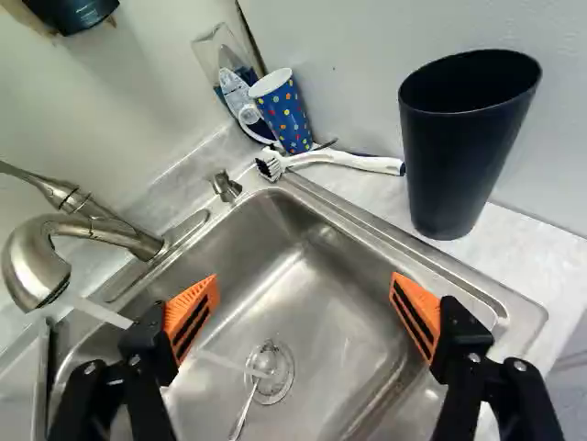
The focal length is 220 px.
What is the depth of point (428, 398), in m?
0.190
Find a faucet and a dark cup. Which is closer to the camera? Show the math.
Faucet: at (92, 228), depth: about 31.3 cm
Dark cup: at (470, 138), depth: about 14.8 cm
Compare the depths: 14.8 < 31.3
Closer to the camera: dark cup
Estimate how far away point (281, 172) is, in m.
0.450
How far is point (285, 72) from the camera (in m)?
0.389
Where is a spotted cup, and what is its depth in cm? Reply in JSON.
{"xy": [282, 112], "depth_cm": 39.5}
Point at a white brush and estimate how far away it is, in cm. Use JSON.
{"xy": [344, 160], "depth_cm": 38.8}
